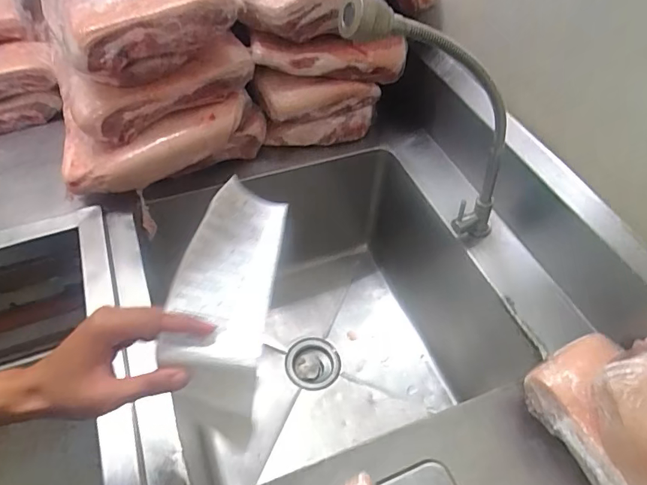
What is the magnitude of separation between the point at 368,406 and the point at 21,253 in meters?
0.692

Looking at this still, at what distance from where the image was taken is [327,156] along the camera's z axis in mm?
942

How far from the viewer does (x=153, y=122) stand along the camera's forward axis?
2.478ft

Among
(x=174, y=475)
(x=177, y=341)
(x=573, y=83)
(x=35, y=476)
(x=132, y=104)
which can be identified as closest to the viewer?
(x=177, y=341)

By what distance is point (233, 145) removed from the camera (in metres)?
0.864

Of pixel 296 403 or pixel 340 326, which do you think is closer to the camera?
pixel 296 403

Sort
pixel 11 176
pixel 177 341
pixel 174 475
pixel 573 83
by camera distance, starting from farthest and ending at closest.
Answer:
pixel 11 176 > pixel 573 83 > pixel 174 475 > pixel 177 341

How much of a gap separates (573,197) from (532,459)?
13.95 inches

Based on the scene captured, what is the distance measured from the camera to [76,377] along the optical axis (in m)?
0.352

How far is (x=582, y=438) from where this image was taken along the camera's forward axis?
0.508m

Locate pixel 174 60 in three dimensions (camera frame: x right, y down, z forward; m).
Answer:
(-0.235, -0.287, 0.719)

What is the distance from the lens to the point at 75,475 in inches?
53.19

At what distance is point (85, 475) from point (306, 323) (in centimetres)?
88.8

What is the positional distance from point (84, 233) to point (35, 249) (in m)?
0.079

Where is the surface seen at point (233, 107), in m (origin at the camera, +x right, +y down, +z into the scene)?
(-0.163, -0.246, 0.831)

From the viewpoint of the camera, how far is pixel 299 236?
1173 millimetres

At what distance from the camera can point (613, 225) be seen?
61.2cm

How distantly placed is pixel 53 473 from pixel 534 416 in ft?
4.563

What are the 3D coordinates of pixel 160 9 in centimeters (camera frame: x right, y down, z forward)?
(-23.7, -33.9, 66.4)

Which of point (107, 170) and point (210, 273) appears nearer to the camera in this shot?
point (210, 273)

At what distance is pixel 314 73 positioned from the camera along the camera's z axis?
83.3 cm

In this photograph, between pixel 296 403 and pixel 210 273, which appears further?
pixel 296 403

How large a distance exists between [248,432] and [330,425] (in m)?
0.546
